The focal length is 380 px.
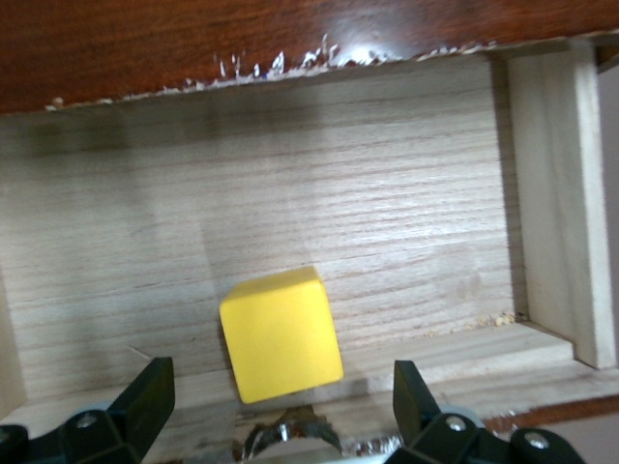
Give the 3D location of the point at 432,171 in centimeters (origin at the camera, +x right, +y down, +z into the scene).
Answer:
(7.1, -3.6, 21.8)

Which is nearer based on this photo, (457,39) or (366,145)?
(457,39)

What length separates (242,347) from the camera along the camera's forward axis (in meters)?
0.170

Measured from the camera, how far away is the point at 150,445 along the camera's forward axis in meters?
0.128

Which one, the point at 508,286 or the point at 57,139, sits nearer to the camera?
the point at 57,139

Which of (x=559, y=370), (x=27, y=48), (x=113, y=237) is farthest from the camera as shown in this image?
(x=113, y=237)

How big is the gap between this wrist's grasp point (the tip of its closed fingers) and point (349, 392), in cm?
4.3

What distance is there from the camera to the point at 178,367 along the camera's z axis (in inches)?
8.45

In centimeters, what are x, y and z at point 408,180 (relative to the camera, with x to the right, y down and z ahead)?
(5.6, -3.1, 21.8)

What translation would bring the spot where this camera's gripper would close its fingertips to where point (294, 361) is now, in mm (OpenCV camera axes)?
(3, -1, 8)

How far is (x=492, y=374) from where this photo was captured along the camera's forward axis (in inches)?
7.37

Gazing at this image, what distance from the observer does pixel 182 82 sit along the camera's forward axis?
127mm

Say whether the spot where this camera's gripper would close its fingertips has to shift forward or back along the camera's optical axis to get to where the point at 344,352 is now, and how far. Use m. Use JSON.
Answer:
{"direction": "forward", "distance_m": 0.055}

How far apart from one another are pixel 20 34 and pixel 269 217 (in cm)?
12.9

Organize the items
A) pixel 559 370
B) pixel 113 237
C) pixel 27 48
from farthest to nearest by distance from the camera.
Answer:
pixel 113 237 → pixel 559 370 → pixel 27 48

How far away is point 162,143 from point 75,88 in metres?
0.082

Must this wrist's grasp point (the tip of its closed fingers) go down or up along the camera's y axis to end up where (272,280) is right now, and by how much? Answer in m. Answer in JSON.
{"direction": "up", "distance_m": 0.035}

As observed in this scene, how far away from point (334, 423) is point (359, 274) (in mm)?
82

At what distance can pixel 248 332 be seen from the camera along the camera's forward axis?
0.170m

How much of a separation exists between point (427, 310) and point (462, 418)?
4.78 inches

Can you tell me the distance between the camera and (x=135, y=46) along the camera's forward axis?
125 mm

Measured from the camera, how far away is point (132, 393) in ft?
0.396

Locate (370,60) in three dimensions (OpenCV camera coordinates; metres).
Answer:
(0.021, -0.061, 0.131)

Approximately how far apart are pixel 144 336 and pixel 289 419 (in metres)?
0.099

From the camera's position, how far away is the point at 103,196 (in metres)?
0.207

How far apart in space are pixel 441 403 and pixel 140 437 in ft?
0.416
